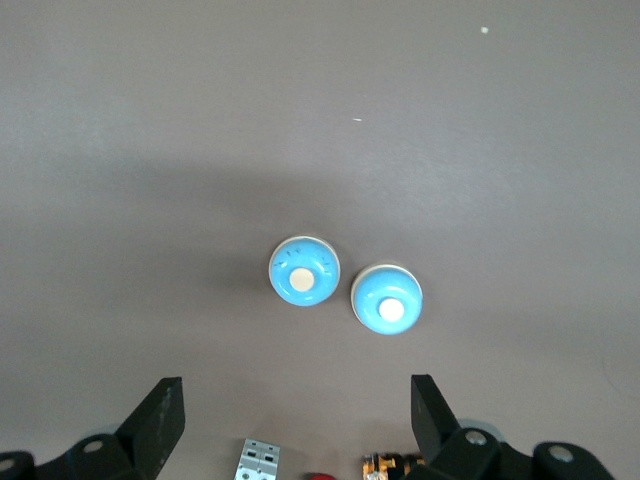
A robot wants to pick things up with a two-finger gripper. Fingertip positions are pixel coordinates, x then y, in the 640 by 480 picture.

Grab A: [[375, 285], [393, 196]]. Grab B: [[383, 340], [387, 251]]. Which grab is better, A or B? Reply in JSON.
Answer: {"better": "B", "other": "finger_hits_object"}

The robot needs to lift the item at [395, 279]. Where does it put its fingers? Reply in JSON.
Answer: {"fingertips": [[343, 313], [429, 279]]}

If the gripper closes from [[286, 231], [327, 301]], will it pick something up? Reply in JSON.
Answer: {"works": true}

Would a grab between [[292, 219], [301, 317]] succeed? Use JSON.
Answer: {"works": true}

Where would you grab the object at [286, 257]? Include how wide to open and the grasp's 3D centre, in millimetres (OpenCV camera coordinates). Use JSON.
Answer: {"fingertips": [[261, 252], [348, 285]], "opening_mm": 83, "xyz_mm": [-15, 24, 346]}

